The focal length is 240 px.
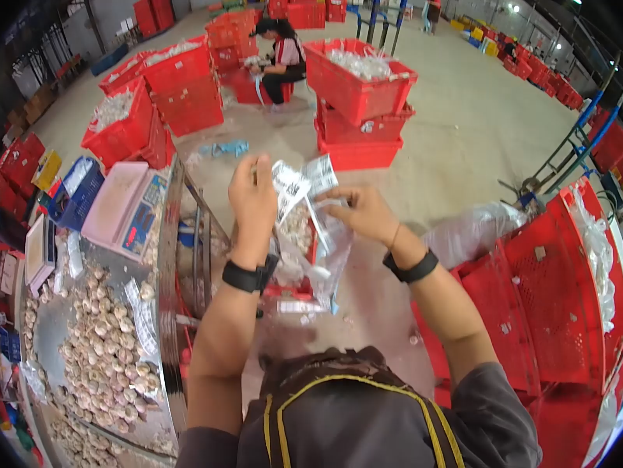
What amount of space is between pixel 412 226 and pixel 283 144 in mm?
1287

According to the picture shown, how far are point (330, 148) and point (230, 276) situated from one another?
57.37 inches

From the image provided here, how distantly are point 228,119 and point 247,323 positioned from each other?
2.352m

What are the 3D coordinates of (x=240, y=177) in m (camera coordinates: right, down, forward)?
(-0.097, -0.077, 0.311)

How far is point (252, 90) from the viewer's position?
2.046 meters

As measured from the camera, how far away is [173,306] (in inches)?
26.10

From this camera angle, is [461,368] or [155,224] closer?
[461,368]

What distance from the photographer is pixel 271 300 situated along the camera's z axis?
1.408 m

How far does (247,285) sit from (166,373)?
522 mm

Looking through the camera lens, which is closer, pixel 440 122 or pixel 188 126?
pixel 188 126

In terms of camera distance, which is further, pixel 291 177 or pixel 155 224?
pixel 155 224

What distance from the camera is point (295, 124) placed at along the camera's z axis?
2.145 m

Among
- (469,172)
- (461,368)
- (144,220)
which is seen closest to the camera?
(461,368)

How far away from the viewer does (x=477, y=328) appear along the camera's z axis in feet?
0.878

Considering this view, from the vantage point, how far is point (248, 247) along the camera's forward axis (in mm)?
303

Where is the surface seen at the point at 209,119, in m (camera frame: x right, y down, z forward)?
(-0.975, -1.092, 1.962)

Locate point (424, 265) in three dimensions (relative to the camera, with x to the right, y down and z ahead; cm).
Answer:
(15.7, 4.4, 30.7)

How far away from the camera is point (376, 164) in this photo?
185.8 centimetres

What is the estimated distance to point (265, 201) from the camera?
0.308 meters

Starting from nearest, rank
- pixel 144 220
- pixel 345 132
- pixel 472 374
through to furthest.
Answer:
pixel 472 374 < pixel 144 220 < pixel 345 132

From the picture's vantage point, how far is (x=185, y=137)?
6.317ft

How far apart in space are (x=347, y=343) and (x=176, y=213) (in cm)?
115.7

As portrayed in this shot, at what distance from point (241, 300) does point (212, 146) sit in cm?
194.4
